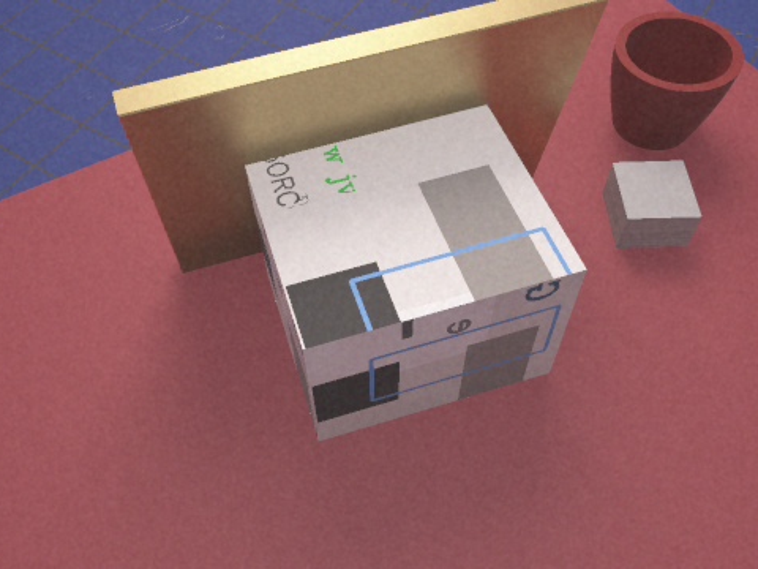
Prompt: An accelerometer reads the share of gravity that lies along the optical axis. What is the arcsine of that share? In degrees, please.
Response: 55

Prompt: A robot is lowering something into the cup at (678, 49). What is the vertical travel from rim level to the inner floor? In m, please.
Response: 0.035

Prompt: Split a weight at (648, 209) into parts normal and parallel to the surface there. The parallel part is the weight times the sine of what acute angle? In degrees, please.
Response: 1

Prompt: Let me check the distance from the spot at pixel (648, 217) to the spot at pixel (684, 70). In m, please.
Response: 0.091

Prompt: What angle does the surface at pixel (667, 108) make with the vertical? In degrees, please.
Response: 8

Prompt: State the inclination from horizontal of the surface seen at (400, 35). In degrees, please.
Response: 11

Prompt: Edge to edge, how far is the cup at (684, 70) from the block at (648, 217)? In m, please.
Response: 0.019

